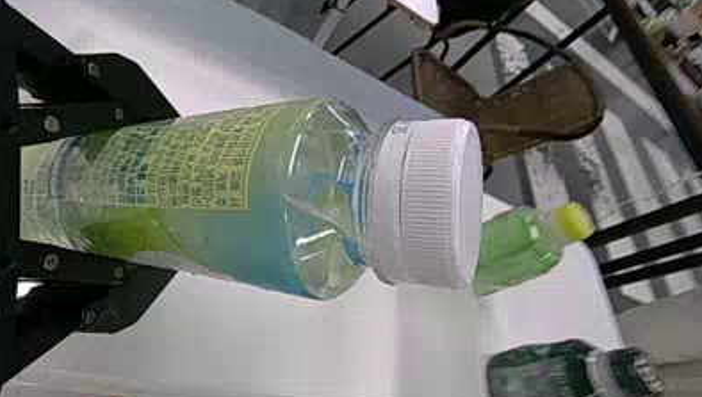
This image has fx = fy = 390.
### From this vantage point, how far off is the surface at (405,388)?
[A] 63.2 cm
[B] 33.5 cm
B

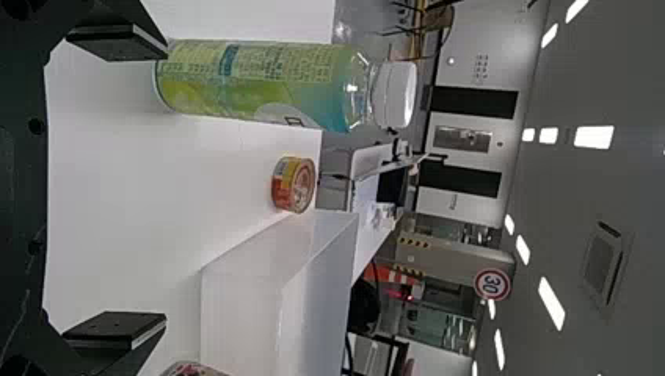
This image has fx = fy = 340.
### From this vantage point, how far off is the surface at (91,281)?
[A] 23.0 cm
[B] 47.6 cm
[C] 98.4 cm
A

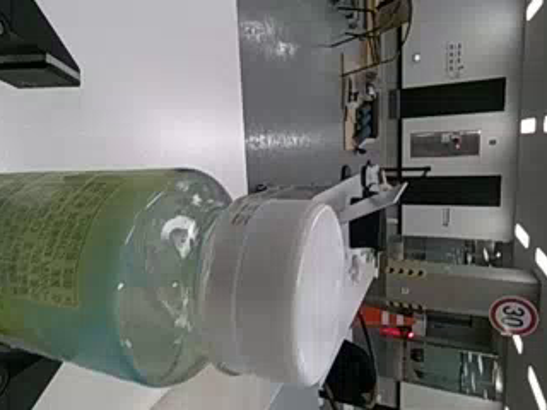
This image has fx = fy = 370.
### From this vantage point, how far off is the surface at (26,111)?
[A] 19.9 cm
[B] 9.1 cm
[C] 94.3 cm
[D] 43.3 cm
A

